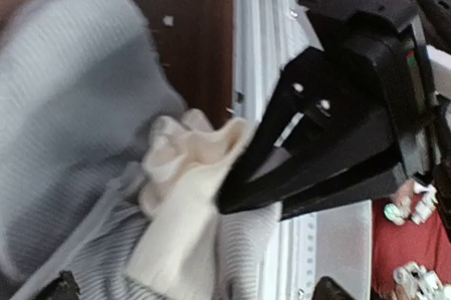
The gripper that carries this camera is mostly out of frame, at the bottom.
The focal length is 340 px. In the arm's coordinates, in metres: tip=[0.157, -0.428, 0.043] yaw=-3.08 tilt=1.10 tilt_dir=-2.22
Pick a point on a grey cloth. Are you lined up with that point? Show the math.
Grey cloth: pixel (70, 88)
Where the gripper would land if lowered vertically: (150, 288)
Gap right in the image ≈ -0.033 m
Gap up in the image ≈ 0.065 m
Image right, in the arm's axes = (cos(yaw), sin(yaw)) = (cos(-3.08), sin(-3.08)) = (-0.998, -0.062)
Image up, in the arm's axes = (-sin(yaw), cos(yaw)) = (0.062, -0.998)
Move = gap right * image right + gap up * image up = -0.033 * (-0.998, -0.062) + 0.065 * (0.062, -0.998) = (0.037, -0.063) m
Target = tip + move = (0.157, -0.428) + (0.037, -0.063) = (0.194, -0.491) m
Length of the move = sqrt(0.037^2 + (-0.063)^2) = 0.073 m
Lined up (within 0.02 m)? 0.073 >= 0.02, so no
